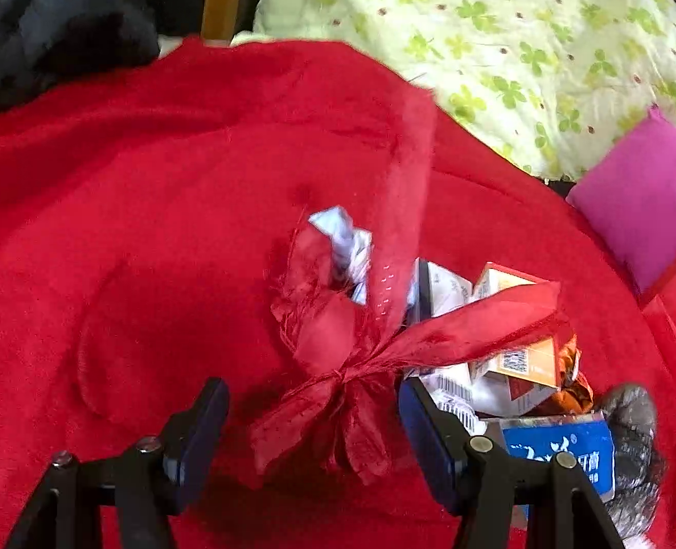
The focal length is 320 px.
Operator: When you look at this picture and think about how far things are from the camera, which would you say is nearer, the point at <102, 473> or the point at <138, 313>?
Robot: The point at <102, 473>.
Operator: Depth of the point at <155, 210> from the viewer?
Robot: 0.190 m.
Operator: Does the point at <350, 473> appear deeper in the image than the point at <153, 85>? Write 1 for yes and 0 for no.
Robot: 0
